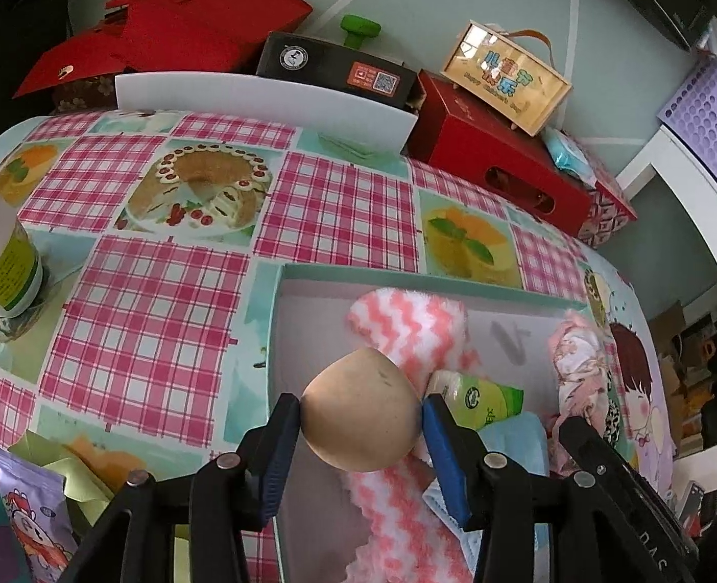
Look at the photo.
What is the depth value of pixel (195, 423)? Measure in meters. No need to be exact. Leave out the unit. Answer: 0.14
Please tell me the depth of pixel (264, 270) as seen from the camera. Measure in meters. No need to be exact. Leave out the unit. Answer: 0.20
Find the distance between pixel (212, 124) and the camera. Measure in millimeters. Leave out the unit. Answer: 260
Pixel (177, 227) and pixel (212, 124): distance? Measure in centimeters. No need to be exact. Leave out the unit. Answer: 14
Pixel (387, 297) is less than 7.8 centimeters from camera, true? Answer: No.
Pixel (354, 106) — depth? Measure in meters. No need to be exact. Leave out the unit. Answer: 0.32
